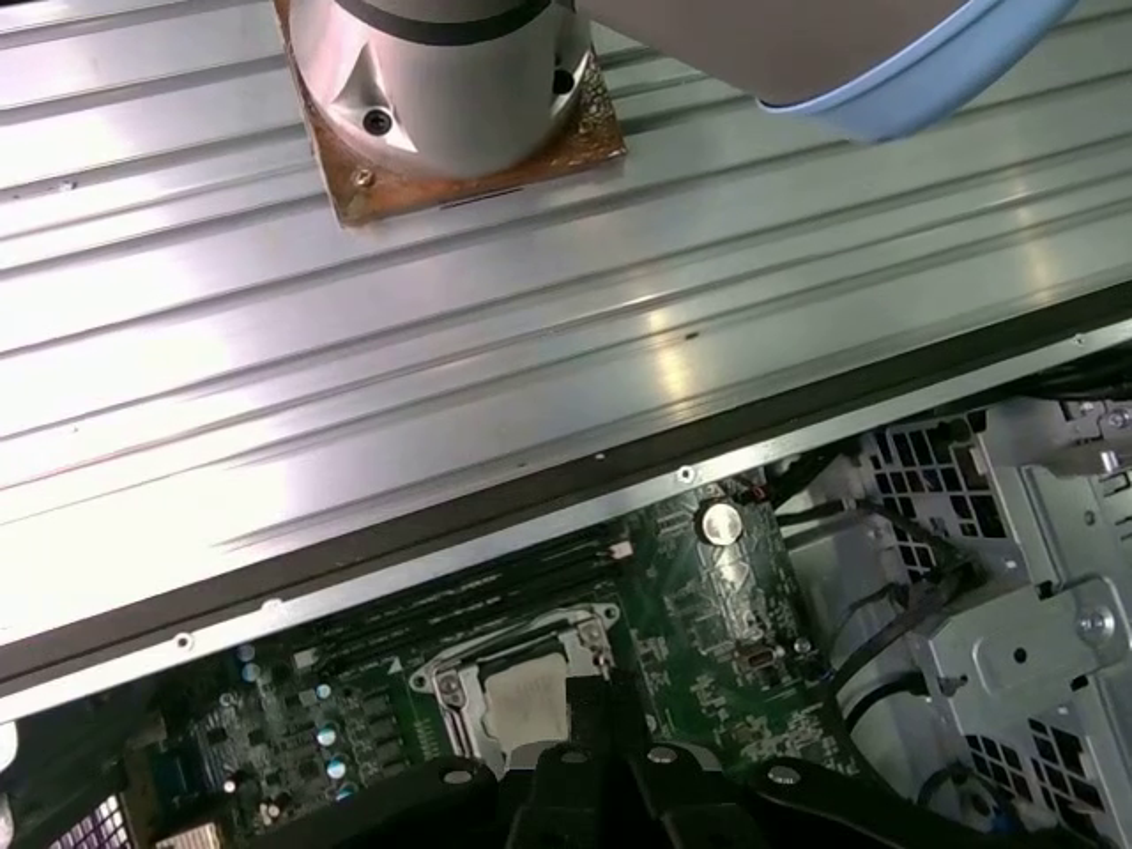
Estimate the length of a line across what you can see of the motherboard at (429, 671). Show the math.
True size ≈ 30.1 cm
Edges: (157, 705), (805, 625)
Size in the image = √((805 - 157)² + (705 - 625)²) = 653 px
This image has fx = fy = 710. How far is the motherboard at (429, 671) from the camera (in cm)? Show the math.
Depth = focal length · true size / size in the image = 710 · 30.1 / 653 = 32.7 cm
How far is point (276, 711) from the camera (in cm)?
31.3
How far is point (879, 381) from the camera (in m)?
0.208
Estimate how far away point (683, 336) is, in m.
0.386
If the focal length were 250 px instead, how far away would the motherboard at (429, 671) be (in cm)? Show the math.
Depth = focal length · true size / size in the image = 250 · 30.1 / 653 = 11.5 cm
